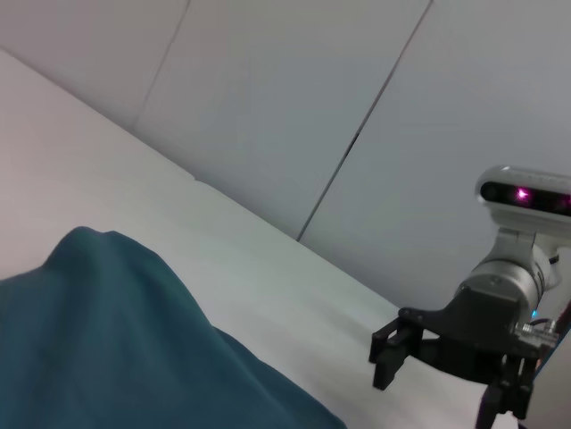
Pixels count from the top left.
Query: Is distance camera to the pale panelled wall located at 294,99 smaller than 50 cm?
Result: No.
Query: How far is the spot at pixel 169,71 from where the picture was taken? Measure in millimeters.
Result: 991 mm or so.
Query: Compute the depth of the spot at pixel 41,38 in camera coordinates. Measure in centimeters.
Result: Roughly 107.0 cm from the viewpoint.
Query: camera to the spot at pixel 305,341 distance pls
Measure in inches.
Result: About 21.5 in from the camera.
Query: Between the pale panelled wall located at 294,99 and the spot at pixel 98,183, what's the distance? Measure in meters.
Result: Just about 0.385 m.
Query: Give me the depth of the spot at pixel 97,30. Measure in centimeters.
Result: It's about 103.1 cm away.
